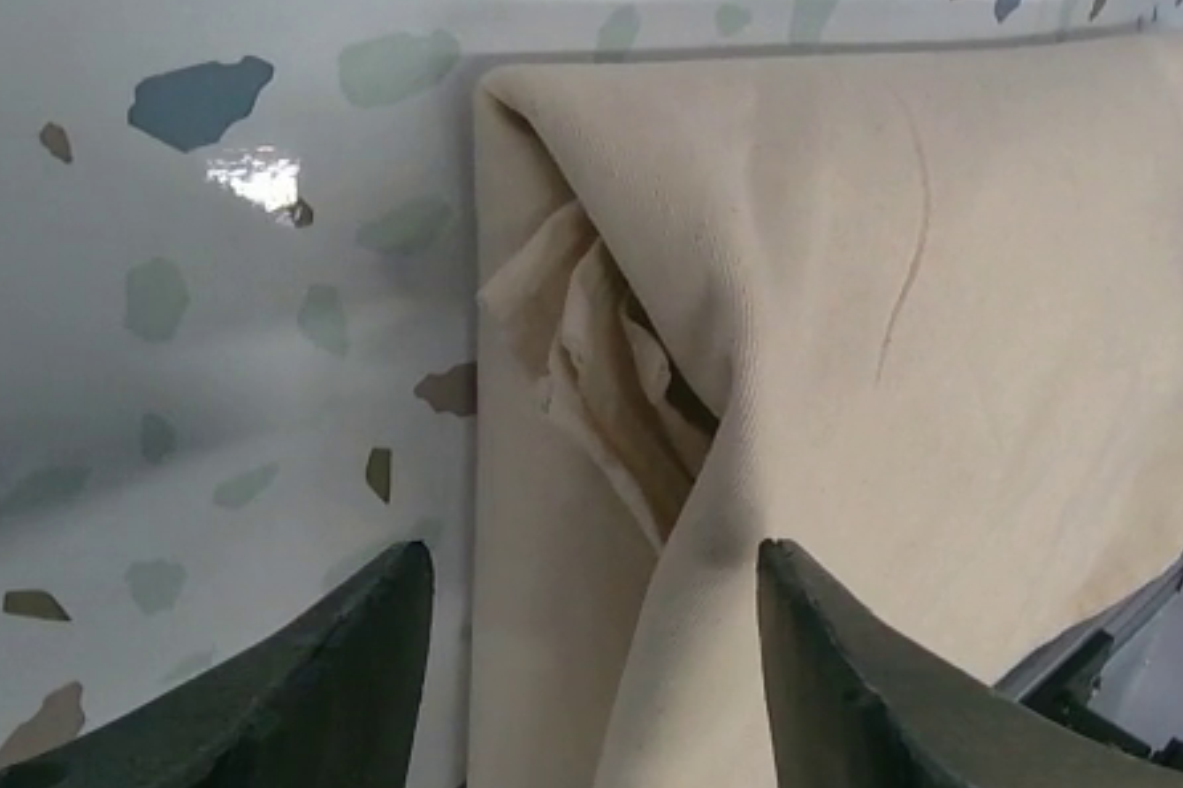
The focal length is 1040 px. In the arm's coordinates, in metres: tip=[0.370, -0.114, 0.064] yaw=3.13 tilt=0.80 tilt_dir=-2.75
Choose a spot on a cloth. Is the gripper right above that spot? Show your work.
Cloth: pixel (892, 311)
Going straight down, the gripper lands at: (393, 401)
Offset right in the picture ≈ 0.069 m
Offset up in the picture ≈ 0.015 m
Picture right, in the arm's axes = (cos(yaw), sin(yaw)) = (cos(3.13), sin(3.13)) = (-1.000, 0.012)
Picture up, in the arm's axes = (-sin(yaw), cos(yaw)) = (-0.012, -1.000)
Move = offset right · picture right + offset up · picture up = 0.069 · (-1.000, 0.012) + 0.015 · (-0.012, -1.000) = (-0.069, -0.014) m
New position = tip + move = (0.370, -0.114) + (-0.069, -0.014) = (0.301, -0.128) m
Length of the move = √((-0.069)² + (-0.014)²) = 0.070 m
Lined up (within 0.02 m)? 0.070 ≥ 0.02, so no
